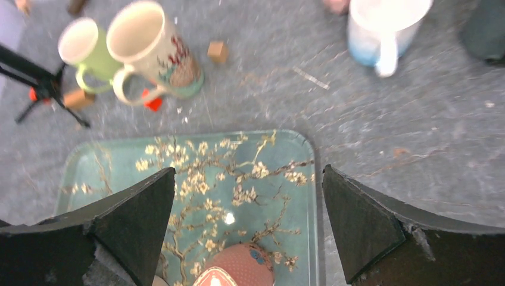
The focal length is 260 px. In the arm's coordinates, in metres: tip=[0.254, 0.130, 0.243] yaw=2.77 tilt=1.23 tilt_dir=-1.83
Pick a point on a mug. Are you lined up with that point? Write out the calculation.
Mug: pixel (132, 29)
Spot straight below the gripper: (298, 206)
Error right in the picture ≈ -0.212 m
Error up in the picture ≈ 0.248 m
Picture right, in the arm's axes = (cos(yaw), sin(yaw)) = (cos(2.77), sin(2.77)) = (-0.932, 0.363)
Picture up, in the arm's axes = (-sin(yaw), cos(yaw)) = (-0.363, -0.932)
Move = error right × picture right + error up × picture up = -0.212 × (-0.932, 0.363) + 0.248 × (-0.363, -0.932) = (0.108, -0.308) m
Goal = tip + move = (0.254, 0.130) + (0.108, -0.308) = (0.362, -0.178) m
Length of the move = √(0.108² + (-0.308)²) = 0.326 m
Lined up (within 0.02 m)? 0.326 ≥ 0.02, so no
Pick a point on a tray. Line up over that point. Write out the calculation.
Tray: pixel (246, 185)
Spot straight below the gripper: (298, 206)
Error right in the picture ≈ -0.074 m
Error up in the picture ≈ 0.033 m
Picture right, in the arm's axes = (cos(yaw), sin(yaw)) = (cos(2.77), sin(2.77)) = (-0.932, 0.363)
Picture up, in the arm's axes = (-sin(yaw), cos(yaw)) = (-0.363, -0.932)
Move = error right × picture right + error up × picture up = -0.074 × (-0.932, 0.363) + 0.033 × (-0.363, -0.932) = (0.057, -0.058) m
Goal = tip + move = (0.254, 0.130) + (0.057, -0.058) = (0.311, 0.072) m
Length of the move = √(0.057² + (-0.058)²) = 0.081 m
Already lined up (within 0.02 m)? 0.081 ≥ 0.02, so no
